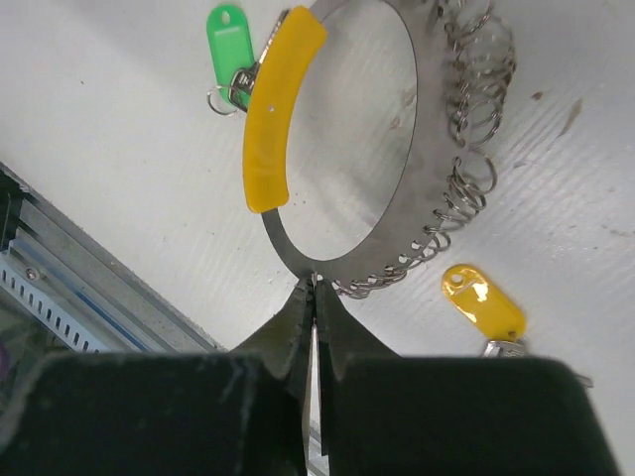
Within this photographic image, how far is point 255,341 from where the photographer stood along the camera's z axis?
0.086 metres

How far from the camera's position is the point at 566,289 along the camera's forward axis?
18.2 cm

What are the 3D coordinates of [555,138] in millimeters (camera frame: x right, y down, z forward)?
(101, -44, 163)

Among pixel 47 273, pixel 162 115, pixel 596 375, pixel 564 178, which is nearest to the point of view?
pixel 564 178

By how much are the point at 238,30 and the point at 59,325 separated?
0.300 metres

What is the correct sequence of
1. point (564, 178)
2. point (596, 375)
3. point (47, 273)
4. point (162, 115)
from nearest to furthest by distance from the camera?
point (564, 178), point (596, 375), point (162, 115), point (47, 273)

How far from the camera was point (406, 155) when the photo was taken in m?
0.186

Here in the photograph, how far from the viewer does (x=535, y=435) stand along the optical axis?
0.099 ft

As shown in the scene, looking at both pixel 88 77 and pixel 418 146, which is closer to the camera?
pixel 418 146

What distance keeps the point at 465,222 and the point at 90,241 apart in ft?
0.856

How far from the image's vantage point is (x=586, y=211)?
168 mm

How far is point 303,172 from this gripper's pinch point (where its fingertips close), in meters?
0.080

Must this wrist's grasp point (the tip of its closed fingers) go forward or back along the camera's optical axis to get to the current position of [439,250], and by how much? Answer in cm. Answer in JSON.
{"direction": "forward", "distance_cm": 4.7}

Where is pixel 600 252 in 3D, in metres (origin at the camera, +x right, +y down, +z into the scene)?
(0.126, 0.005, 0.172)

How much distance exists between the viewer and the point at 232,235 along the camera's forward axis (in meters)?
0.237

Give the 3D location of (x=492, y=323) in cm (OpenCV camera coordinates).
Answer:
(8.9, 4.3, 19.8)

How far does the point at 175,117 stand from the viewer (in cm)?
22.3

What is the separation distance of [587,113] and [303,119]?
0.126 metres

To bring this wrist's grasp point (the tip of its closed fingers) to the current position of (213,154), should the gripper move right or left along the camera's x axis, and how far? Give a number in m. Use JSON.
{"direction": "left", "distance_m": 0.059}

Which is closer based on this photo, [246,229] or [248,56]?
[248,56]

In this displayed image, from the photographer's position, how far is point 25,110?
10.29 inches

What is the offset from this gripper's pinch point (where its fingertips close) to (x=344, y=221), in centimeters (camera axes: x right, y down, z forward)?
(1.5, -2.8, 5.9)

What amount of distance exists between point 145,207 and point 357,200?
0.144 meters

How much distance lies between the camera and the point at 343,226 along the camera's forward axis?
0.210 metres

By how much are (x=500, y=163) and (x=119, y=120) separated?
0.219 m

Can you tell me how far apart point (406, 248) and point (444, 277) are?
0.097 ft
